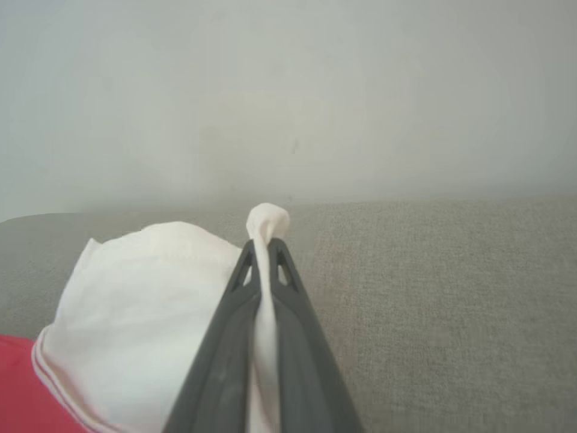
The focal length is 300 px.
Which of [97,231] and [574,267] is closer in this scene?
[574,267]

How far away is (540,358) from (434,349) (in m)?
0.04

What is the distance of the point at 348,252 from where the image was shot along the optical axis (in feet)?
0.62

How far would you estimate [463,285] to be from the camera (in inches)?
6.42

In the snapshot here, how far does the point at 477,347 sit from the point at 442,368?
21 millimetres

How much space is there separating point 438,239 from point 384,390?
0.323 ft

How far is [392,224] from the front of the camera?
20.3 centimetres

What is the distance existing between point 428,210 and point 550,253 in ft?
0.23

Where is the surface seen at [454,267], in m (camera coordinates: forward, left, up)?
(0.172, -0.095, -0.029)

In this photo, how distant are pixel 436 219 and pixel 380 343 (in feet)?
0.32

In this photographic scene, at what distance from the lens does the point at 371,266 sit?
180 millimetres

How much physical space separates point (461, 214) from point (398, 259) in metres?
0.06

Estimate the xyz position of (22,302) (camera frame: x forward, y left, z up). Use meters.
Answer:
(0.201, 0.194, -0.063)

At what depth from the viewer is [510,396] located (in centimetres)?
12.4

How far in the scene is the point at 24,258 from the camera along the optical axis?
23.5cm

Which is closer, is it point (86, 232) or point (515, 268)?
point (515, 268)

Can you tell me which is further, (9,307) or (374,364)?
(9,307)

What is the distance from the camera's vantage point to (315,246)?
0.20 m

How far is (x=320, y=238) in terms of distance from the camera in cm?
20.2

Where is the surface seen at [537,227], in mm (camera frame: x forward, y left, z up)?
(186, -155, -7)

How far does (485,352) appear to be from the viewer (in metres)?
0.14
